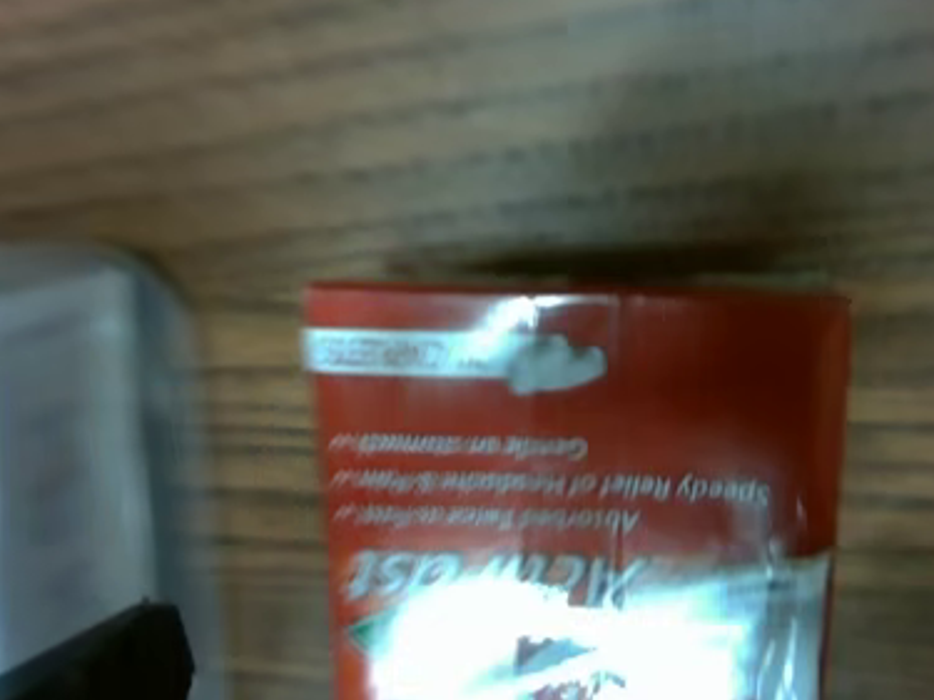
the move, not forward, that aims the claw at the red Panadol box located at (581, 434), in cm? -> 0.2 centimetres to the right; 2.6 centimetres up
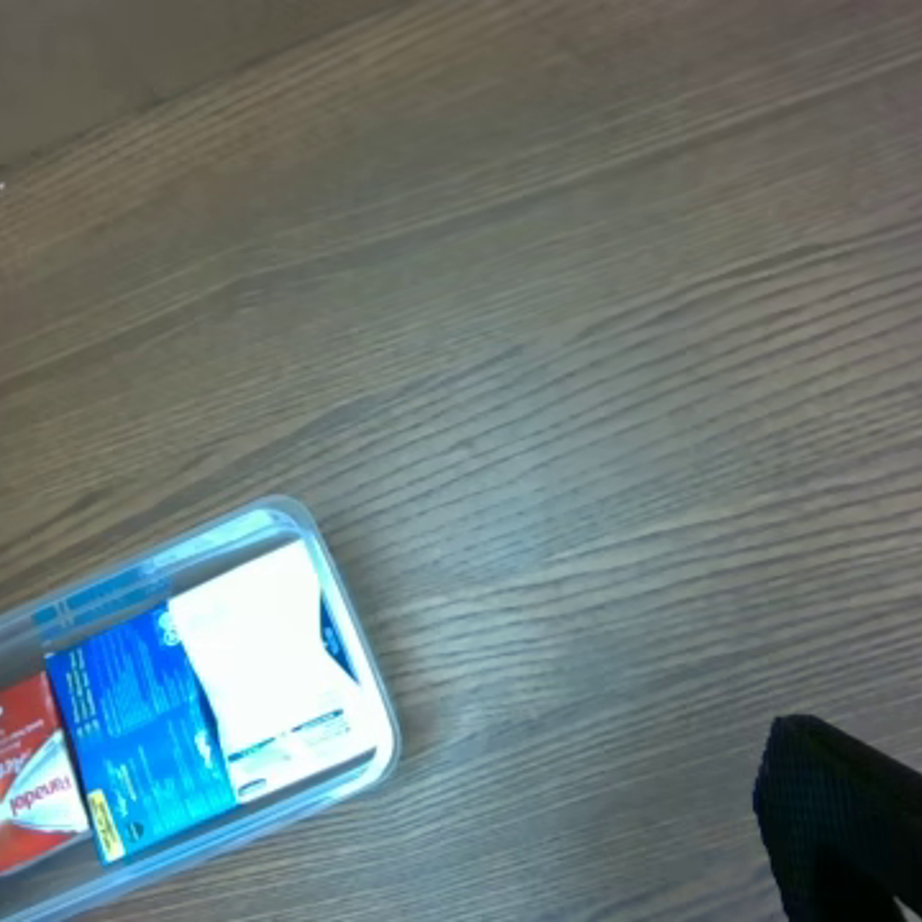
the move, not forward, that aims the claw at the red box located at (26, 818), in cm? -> 17.2 centimetres to the left; 28.2 centimetres down
